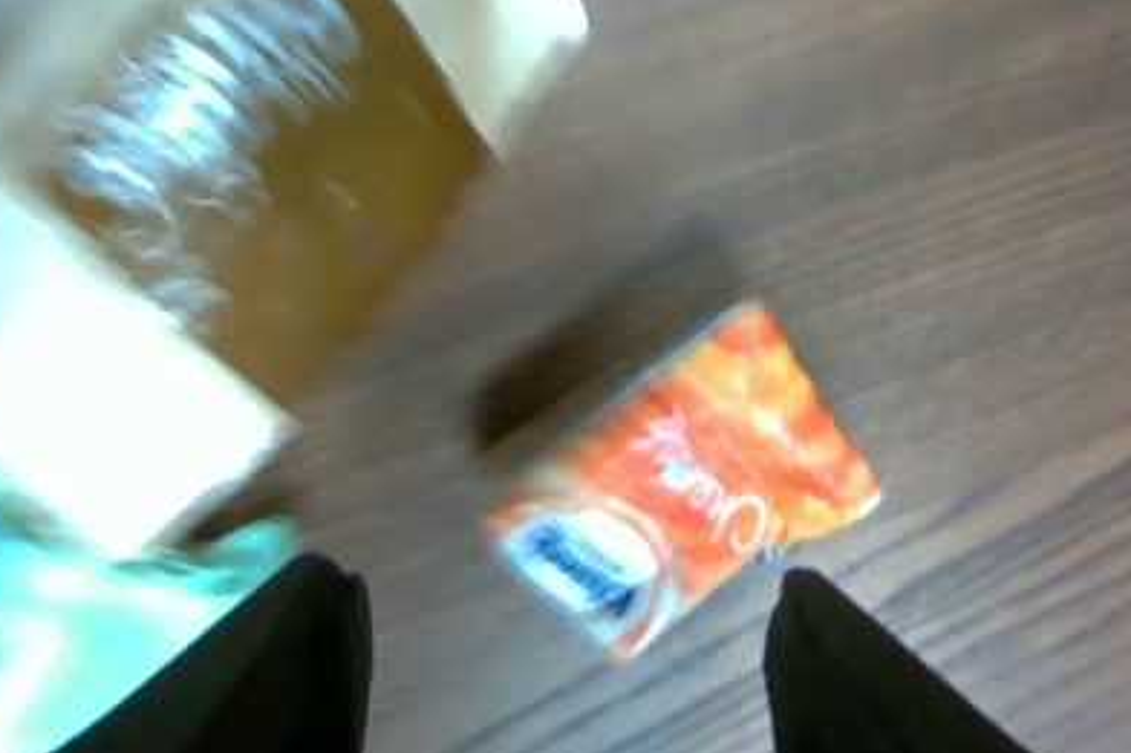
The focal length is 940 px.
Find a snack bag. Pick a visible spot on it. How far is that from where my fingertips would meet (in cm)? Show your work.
Where the fingertips would meet: at (551, 611), depth ~ 9.5 cm
Snack bag: at (702, 474), depth ~ 19.3 cm
Ahead = object depth - fingertip depth = 19.3 - 9.5 = 9.8 cm
Right of the fingertips ~ 3.0 cm
Down from the fingertips ~ 0.6 cm
Total distance = sqrt(ahead**2 + right**2 + down**2) = sqrt(9.8**2 + 3.0**2 + 0.6**2) = 10.3 cm
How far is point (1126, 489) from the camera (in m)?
0.227
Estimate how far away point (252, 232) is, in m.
0.163
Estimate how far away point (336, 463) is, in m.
0.221
